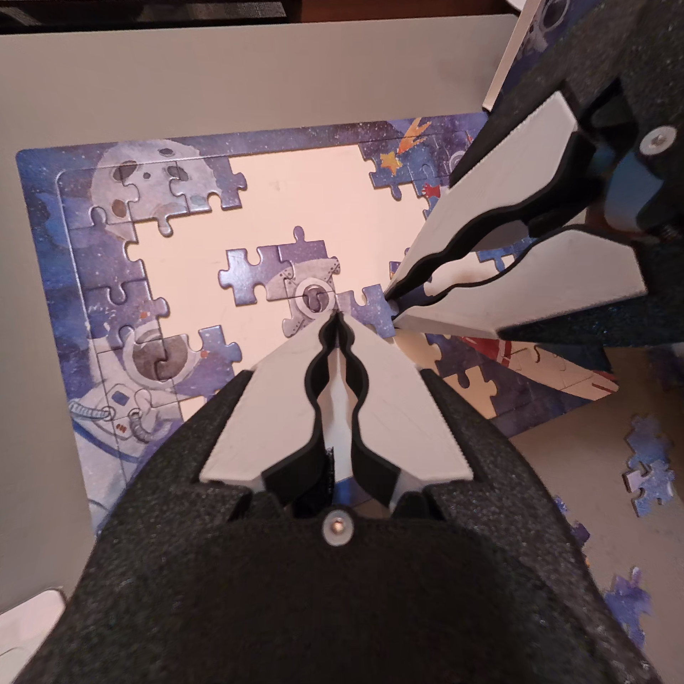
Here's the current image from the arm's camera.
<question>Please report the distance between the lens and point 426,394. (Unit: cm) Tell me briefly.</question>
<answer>Depth: 8.6 cm.</answer>
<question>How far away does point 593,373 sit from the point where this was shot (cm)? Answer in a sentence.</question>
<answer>It's roughly 19.1 cm from the lens.</answer>
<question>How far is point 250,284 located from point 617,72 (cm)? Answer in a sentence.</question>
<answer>They're about 14.9 cm apart.</answer>
